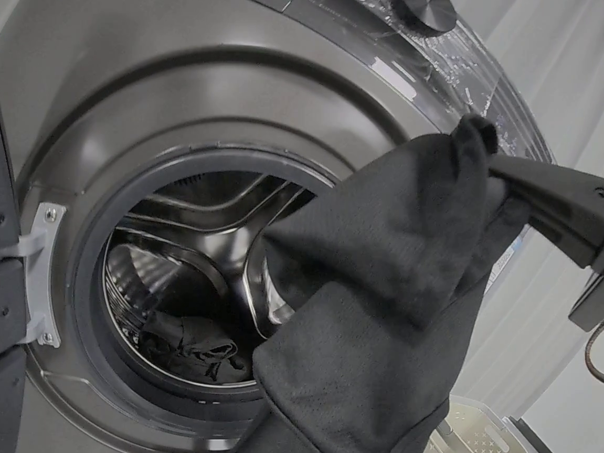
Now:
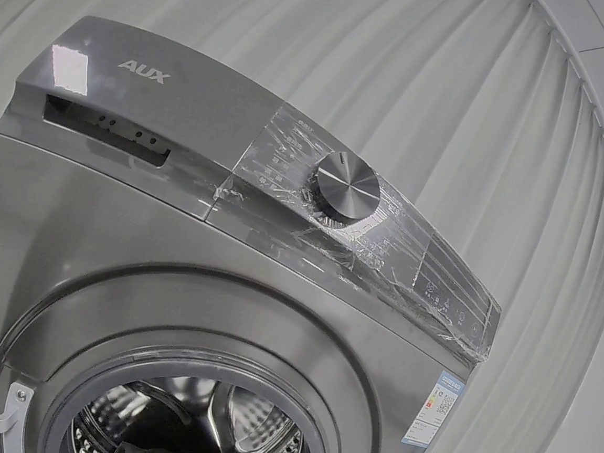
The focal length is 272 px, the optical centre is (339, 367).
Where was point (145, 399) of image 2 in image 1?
[178, 268]
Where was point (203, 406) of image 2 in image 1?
[238, 270]
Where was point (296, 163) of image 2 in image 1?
out of view
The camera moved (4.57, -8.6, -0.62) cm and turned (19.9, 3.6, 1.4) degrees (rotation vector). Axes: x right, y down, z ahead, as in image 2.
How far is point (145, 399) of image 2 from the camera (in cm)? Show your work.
Same point in image 1: (178, 268)
Lens distortion: too large to triangulate
Depth ~ 47.3 cm
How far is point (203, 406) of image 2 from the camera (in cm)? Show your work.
Same point in image 1: (238, 270)
Lens distortion: too large to triangulate
Depth ~ 51.2 cm
